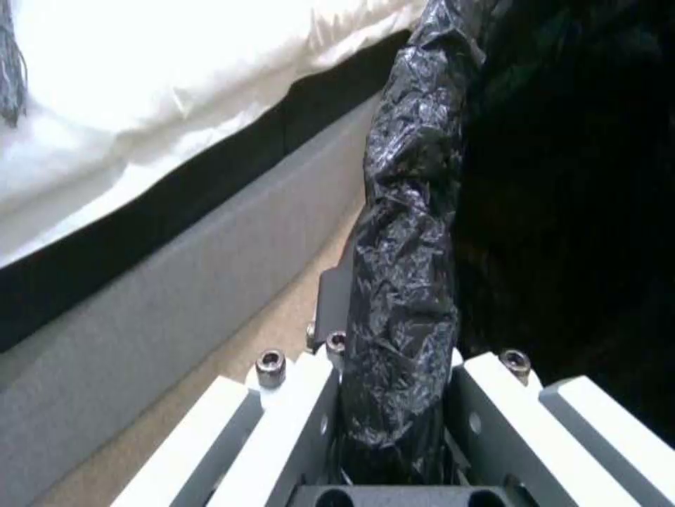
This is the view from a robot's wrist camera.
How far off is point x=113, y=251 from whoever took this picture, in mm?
The depth is 392 millimetres.
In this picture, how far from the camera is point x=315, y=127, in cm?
72.3 centimetres, roughly.
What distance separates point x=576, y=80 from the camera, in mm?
156 millimetres or so.
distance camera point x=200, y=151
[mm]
Around 422 millimetres.
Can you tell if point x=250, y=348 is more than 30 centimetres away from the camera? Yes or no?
yes
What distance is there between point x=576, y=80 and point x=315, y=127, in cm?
Looks like 60.5 centimetres.
